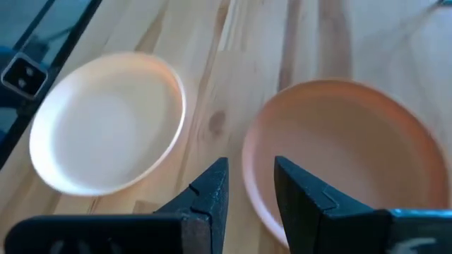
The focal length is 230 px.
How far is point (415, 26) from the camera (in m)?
0.300
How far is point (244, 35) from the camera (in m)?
0.326
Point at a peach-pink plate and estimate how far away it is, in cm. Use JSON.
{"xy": [330, 123], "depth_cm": 25.6}
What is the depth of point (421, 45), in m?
0.287
